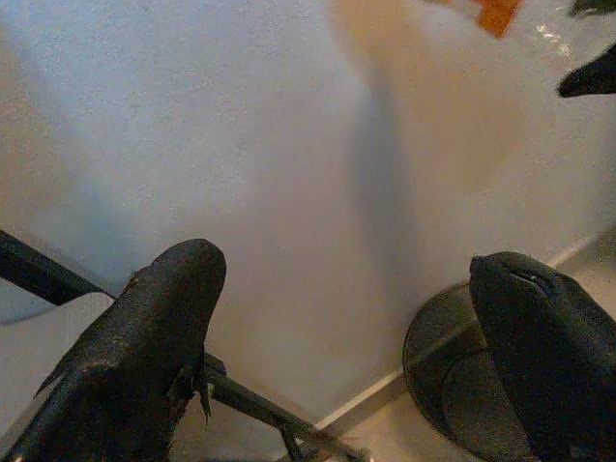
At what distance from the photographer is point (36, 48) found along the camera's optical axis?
23.0 cm

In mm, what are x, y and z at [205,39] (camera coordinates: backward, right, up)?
(-270, -71, 133)

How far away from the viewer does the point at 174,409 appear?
72 millimetres

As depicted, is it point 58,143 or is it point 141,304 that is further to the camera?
point 58,143

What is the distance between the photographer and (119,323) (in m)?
0.064

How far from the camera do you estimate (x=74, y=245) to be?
0.311 m

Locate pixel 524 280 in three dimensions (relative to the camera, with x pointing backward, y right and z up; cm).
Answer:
(-7.9, 4.4, -1.0)

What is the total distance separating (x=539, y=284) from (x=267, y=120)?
28.5 centimetres

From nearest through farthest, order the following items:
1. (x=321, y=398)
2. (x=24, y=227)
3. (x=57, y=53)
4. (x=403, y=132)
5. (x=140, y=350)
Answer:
(x=140, y=350) < (x=57, y=53) < (x=24, y=227) < (x=403, y=132) < (x=321, y=398)

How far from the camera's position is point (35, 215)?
28.4 centimetres

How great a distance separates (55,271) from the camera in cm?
30.1

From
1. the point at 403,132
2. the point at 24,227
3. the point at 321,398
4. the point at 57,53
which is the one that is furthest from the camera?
the point at 321,398

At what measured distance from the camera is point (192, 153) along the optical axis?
0.315 m

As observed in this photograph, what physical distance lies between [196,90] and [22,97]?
0.350 feet

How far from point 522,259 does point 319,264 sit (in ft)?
1.304

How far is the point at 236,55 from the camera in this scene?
11.28 inches

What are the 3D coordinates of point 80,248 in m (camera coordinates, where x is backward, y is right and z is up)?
(-0.315, -0.182, -0.014)

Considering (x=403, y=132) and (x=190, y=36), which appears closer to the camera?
(x=190, y=36)

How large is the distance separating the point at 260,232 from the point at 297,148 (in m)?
0.096

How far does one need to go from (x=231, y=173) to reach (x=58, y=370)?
0.296m

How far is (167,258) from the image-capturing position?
0.084 meters

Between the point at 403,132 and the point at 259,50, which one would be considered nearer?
the point at 259,50

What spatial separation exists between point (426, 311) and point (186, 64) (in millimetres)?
536
